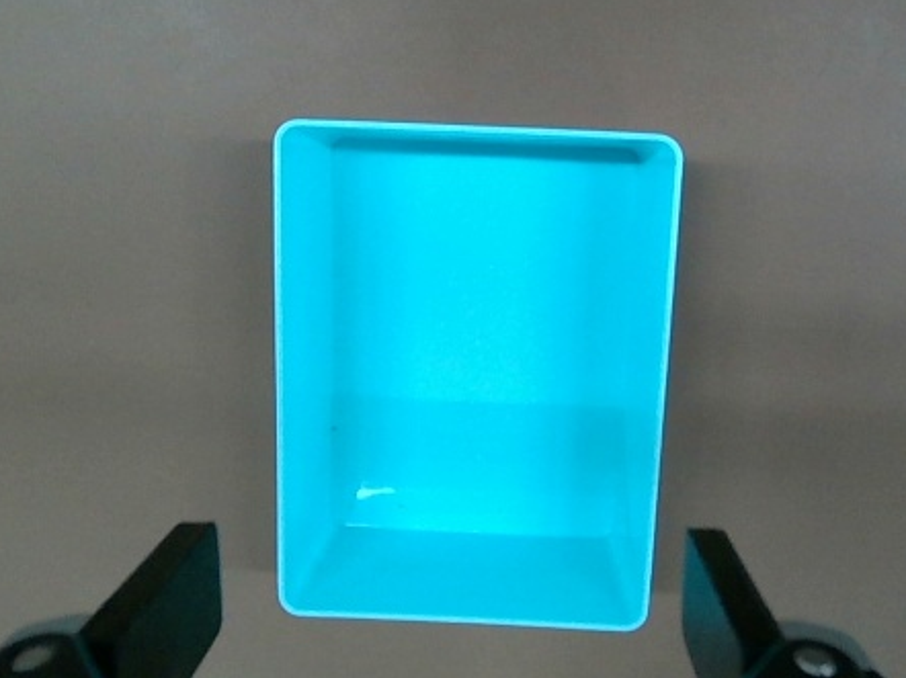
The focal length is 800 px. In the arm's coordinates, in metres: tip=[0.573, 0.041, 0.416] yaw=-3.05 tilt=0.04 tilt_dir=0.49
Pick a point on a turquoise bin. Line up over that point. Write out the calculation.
Turquoise bin: pixel (476, 275)
Going straight down, the gripper lands at: (510, 268)
Gap right in the picture ≈ -0.024 m
Gap up in the picture ≈ -0.006 m
Picture right, in the arm's axes = (cos(yaw), sin(yaw)) = (cos(-3.05), sin(-3.05)) = (-0.996, -0.091)
Picture up, in the arm's axes = (-sin(yaw), cos(yaw)) = (0.091, -0.996)
Move = gap right × picture right + gap up × picture up = -0.024 × (-0.996, -0.091) + (-0.006) × (0.091, -0.996) = (0.023, 0.008) m
Goal = tip + move = (0.573, 0.041) + (0.023, 0.008) = (0.596, 0.049) m
Length of the move = √(0.023² + 0.008²) = 0.024 m
Already lined up (within 0.02 m)? 0.024 ≥ 0.02, so no
